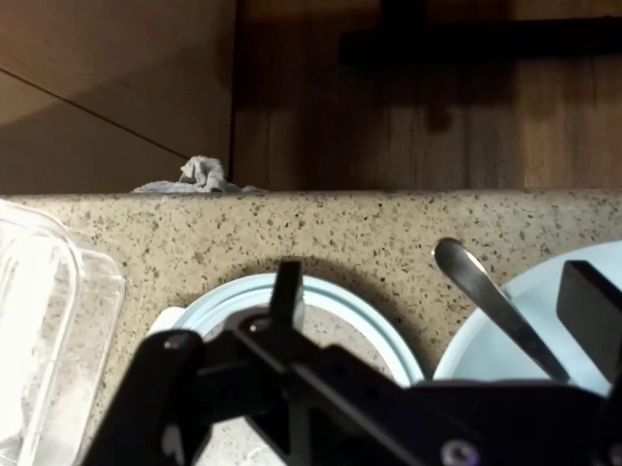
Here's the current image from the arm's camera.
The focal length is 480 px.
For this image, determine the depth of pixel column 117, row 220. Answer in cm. Approximately 35.2 cm.
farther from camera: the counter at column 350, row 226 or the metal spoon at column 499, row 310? That would be the counter.
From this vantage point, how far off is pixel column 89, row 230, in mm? Maybe 358 mm.
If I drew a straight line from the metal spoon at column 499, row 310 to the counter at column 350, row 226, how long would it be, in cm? That's roughly 12.7 cm.
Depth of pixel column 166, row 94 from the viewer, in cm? 94.3 cm, roughly.
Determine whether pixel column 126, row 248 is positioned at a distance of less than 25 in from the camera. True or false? True
